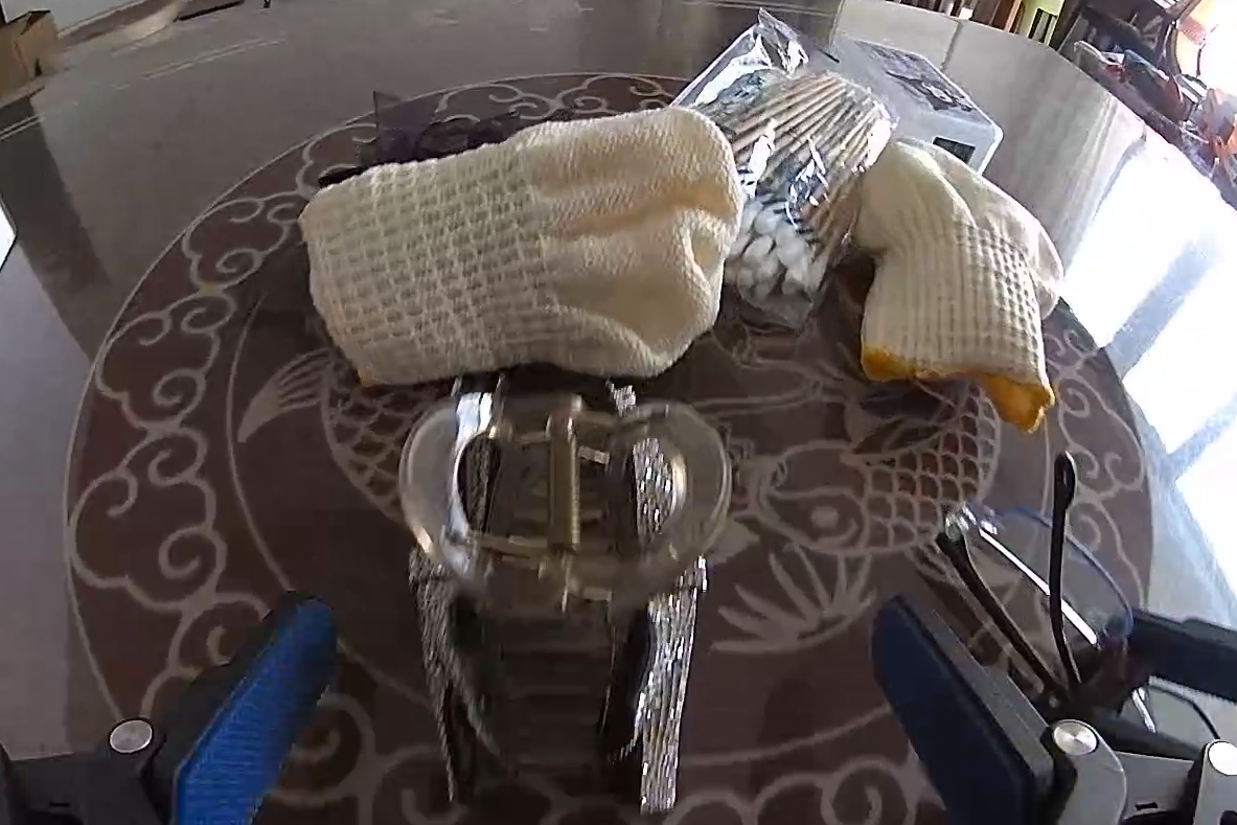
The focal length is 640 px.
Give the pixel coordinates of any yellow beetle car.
No yellow beetle car visible.
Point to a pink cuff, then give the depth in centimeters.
Not in frame.
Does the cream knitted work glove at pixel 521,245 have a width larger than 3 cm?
Yes.
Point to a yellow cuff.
1021,399
